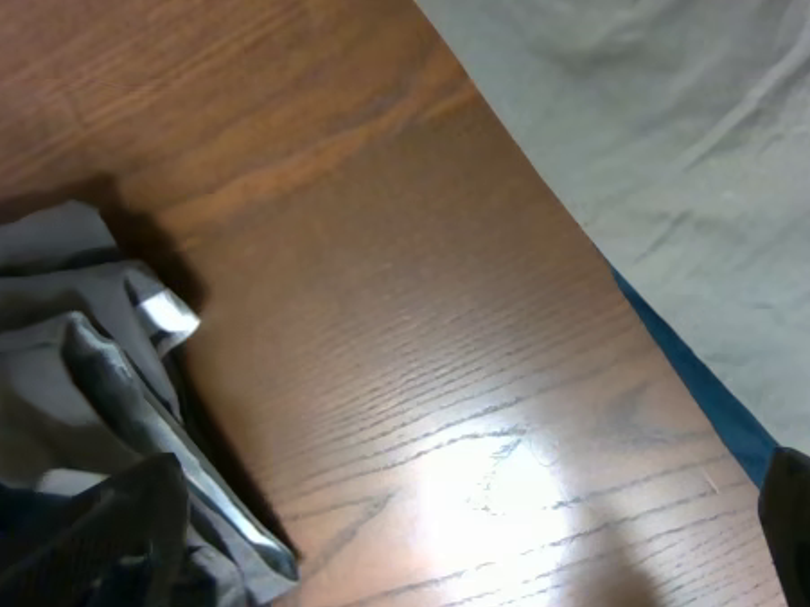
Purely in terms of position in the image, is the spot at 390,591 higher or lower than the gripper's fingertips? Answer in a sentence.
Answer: In the image, the spot at 390,591 appears lower than the gripper's fingertips.
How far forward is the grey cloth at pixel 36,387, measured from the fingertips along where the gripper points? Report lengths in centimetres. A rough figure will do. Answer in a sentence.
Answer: Moving straight along its axis, the tool tip reaches the level of the grey cloth at pixel 36,387 after 19 centimetres.
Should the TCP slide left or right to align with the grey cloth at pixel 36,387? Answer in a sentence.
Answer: Relative to the gripper, the grey cloth at pixel 36,387 is on the left.
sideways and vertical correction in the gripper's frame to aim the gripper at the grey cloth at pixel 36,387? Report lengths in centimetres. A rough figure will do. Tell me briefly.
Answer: Go 24 centimetres to the left and 11 centimetres down.
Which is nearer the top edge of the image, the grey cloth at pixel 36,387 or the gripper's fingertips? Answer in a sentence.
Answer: The grey cloth at pixel 36,387 is nearer the top of the image than the gripper's fingertips.
